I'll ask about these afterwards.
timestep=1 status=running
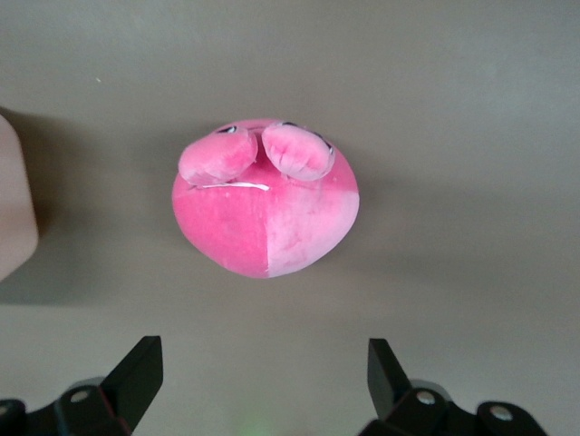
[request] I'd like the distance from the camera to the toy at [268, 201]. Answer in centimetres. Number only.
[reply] 28.5
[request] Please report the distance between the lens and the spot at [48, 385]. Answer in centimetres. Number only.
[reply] 52.0
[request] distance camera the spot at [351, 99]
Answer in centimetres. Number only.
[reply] 39.3
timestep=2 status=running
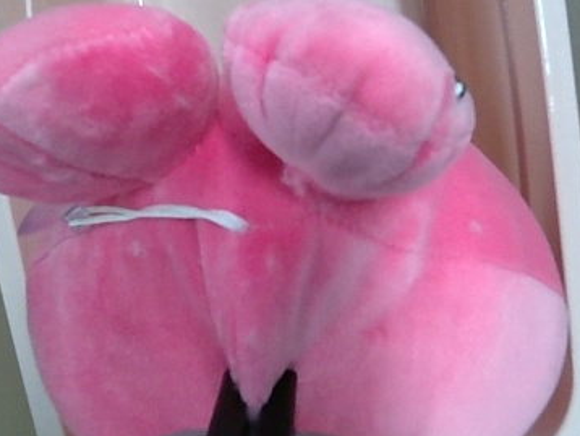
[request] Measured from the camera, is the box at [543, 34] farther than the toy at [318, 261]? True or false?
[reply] true
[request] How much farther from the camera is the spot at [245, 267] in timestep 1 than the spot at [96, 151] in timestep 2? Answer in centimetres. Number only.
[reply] 16.7
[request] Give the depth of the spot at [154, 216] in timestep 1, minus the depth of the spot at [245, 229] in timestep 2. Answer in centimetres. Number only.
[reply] 26.4
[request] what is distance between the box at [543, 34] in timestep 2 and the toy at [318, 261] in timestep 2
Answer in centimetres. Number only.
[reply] 13.0
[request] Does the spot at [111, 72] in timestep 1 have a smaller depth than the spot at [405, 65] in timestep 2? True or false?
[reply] false
